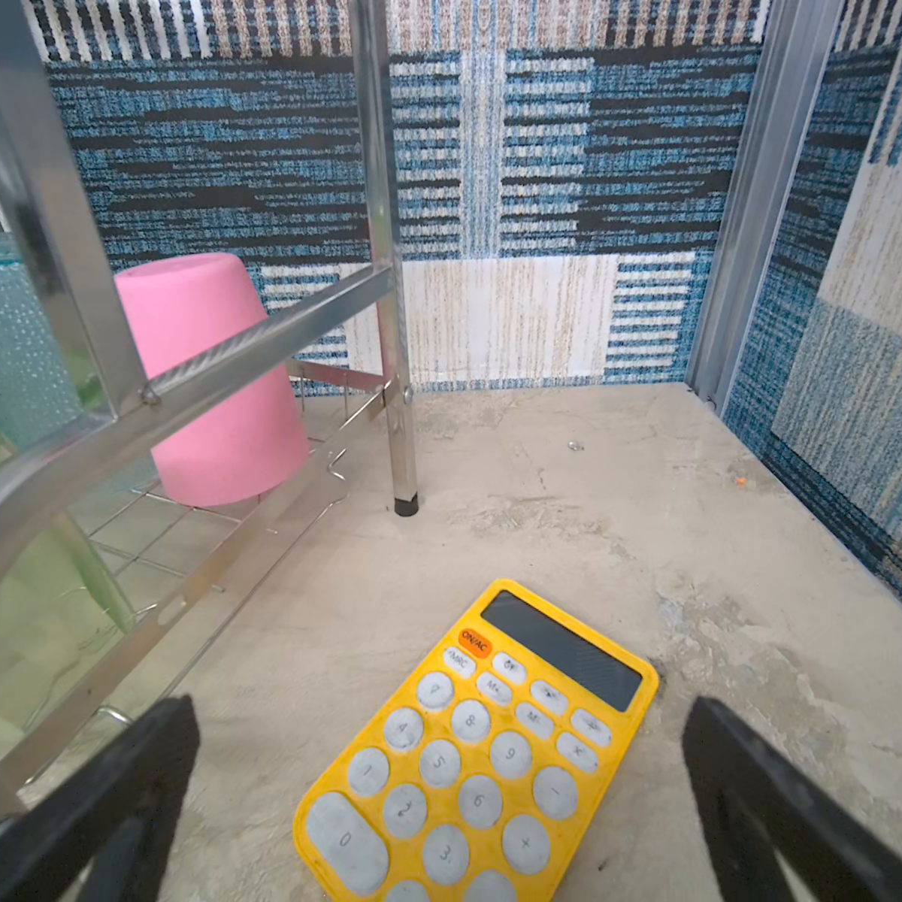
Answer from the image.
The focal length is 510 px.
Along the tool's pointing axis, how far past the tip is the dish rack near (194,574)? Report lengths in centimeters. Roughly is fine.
8 cm.
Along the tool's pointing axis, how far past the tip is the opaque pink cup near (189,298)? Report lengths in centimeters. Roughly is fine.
17 cm.
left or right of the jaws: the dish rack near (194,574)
Left.
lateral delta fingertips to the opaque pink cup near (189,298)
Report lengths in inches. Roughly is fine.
Left 4 in.
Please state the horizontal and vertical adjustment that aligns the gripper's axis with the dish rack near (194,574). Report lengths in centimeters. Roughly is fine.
Left 9 cm; down 3 cm.
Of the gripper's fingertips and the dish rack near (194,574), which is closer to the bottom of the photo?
The gripper's fingertips.
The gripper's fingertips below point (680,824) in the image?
No.
